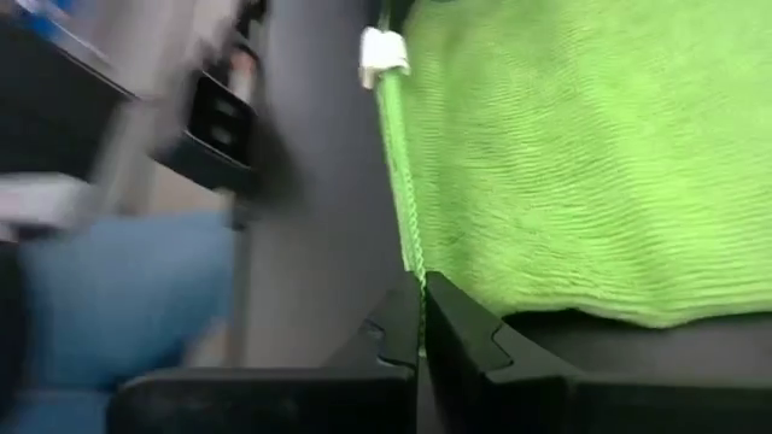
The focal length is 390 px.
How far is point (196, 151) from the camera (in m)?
0.184
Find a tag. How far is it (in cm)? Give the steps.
Pixel: (385, 51)
Opposite edges: (360, 58), (407, 58)
Apparent span = 407 − 360 = 47 px
True span ≈ 2.0 cm
Distance from the camera = focal length × true span / apparent span = 390 × 2.0 / 47 = 16.6 cm
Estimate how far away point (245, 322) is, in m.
0.175
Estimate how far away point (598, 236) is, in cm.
11.5
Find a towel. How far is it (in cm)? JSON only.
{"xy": [579, 157], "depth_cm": 12.6}
